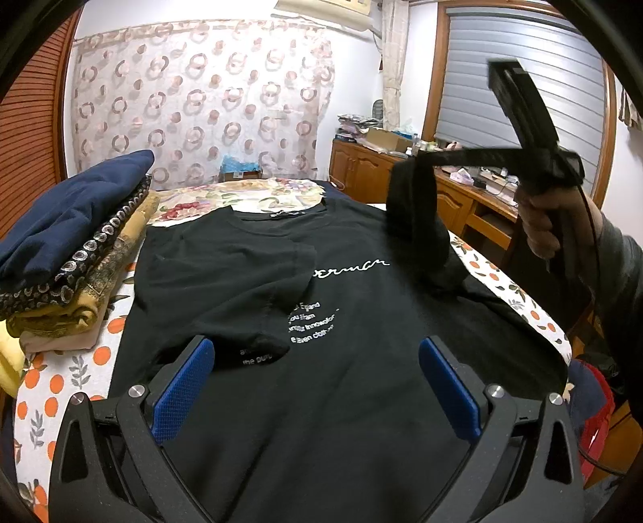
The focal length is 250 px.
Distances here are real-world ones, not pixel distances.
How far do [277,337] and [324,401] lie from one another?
0.06 metres

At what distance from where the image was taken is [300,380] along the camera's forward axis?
0.17 metres

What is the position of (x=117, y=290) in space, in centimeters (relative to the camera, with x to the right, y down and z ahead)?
(-21.8, 2.2, 21.2)

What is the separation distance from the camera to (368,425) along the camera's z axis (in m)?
0.15

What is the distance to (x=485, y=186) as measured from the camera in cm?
132.1

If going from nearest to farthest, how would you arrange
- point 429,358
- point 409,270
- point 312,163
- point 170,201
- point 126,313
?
1. point 429,358
2. point 126,313
3. point 409,270
4. point 170,201
5. point 312,163

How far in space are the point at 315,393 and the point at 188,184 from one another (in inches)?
82.54

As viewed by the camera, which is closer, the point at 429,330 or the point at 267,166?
the point at 429,330

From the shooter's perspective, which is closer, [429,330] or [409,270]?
[429,330]

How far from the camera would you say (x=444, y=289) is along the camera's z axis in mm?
273

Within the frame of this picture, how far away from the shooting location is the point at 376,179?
5.853 ft

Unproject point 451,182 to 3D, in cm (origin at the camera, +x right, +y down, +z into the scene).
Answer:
(80.7, -52.1, 124.5)

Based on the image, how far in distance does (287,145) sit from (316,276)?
202.9cm

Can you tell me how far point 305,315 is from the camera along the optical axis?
22.6 centimetres

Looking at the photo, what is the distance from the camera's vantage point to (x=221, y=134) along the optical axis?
1.69 meters

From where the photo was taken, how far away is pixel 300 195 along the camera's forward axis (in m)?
1.29

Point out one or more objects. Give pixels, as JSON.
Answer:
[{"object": "orange-and-leaf printed bedspread", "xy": [52, 386]}]

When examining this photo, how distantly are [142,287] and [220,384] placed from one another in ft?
0.44
